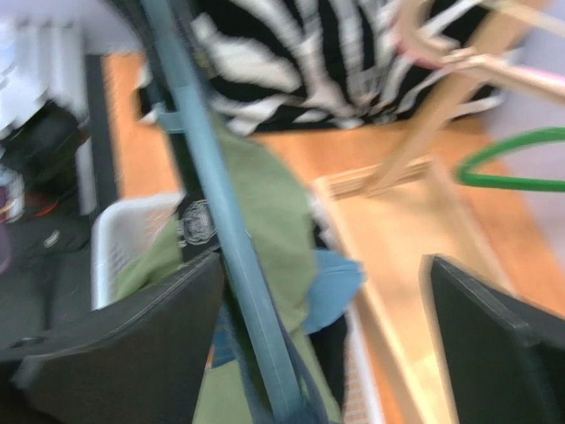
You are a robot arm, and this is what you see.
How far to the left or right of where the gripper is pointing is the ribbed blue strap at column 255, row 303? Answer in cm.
Left by 2.5 centimetres.

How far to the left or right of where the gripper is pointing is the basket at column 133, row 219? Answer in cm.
Left by 22.2 centimetres.

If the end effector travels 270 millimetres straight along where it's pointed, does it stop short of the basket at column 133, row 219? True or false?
False.

